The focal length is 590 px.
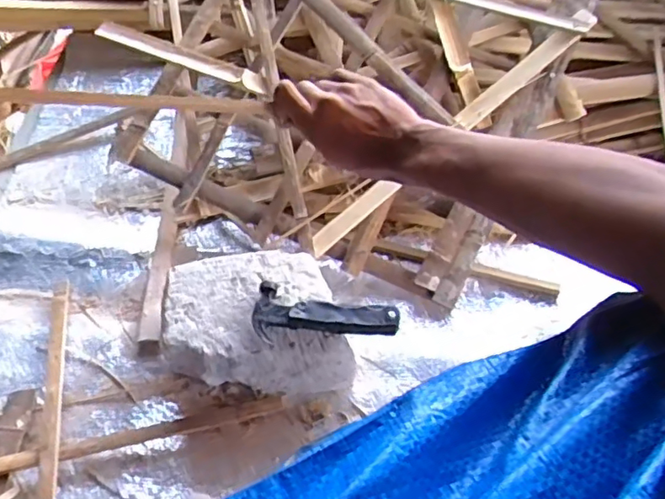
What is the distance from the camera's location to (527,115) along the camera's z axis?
79.6 centimetres

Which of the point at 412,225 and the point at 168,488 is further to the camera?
the point at 412,225

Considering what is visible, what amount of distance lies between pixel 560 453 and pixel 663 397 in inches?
2.38

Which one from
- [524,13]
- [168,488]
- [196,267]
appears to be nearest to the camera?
[168,488]

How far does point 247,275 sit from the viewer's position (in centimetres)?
68.9

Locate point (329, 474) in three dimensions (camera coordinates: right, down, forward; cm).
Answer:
(-0.1, 10.7, 28.1)

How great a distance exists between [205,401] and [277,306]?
152 mm

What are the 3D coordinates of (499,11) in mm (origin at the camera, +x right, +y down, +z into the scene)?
(233, -332, 825)

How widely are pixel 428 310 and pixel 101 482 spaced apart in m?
0.42

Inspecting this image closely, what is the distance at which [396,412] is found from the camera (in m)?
0.29

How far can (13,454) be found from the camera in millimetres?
640

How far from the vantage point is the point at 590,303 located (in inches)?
26.63

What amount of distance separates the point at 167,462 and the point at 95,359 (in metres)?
0.17

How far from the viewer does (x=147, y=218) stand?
875 millimetres

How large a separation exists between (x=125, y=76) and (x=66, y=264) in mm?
436

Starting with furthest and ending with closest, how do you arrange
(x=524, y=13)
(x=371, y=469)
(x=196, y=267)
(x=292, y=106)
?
1. (x=524, y=13)
2. (x=196, y=267)
3. (x=292, y=106)
4. (x=371, y=469)

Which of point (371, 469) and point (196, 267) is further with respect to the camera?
point (196, 267)

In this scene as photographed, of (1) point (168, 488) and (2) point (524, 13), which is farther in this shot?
(2) point (524, 13)

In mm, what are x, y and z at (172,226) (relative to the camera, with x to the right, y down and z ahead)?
(-227, -33, 837)

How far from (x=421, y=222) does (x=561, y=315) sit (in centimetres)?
21.9

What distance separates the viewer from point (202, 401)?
2.262ft

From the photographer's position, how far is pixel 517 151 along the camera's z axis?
383mm

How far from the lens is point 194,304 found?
669 mm
